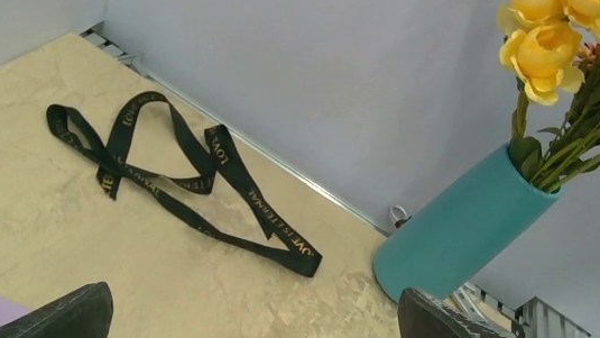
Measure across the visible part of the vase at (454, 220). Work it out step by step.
Real span: about 8.4 cm
Endpoints: (436, 198), (489, 261)
Span in pixels = sqrt((489 - 436)^2 + (261 - 198)^2) = 82 px
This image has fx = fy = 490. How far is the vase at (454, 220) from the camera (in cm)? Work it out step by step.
Depth = focal length * real span / span in pixels = 490 * 8.4 / 82 = 50.2 cm
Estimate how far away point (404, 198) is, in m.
0.672
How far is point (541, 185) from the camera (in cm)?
43.7
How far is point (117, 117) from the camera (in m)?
0.565
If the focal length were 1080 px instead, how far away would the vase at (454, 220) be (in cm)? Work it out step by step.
Depth = focal length * real span / span in pixels = 1080 * 8.4 / 82 = 110.6 cm
